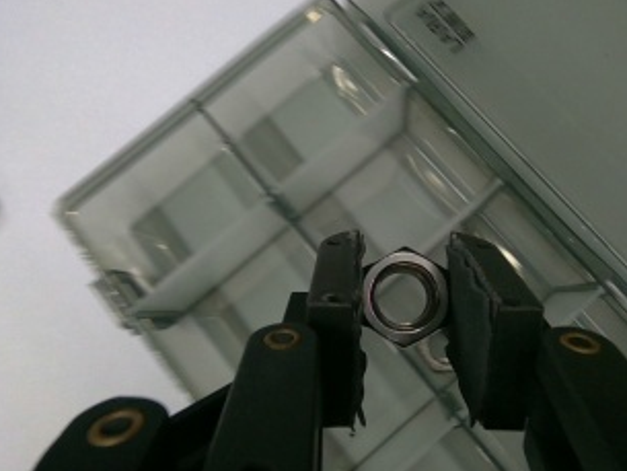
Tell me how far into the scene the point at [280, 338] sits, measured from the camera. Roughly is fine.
7 cm.
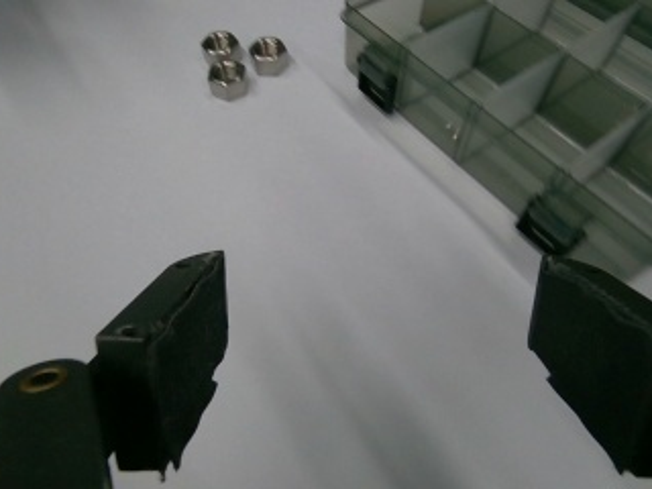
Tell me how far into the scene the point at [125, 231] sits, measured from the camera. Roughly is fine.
22 cm.
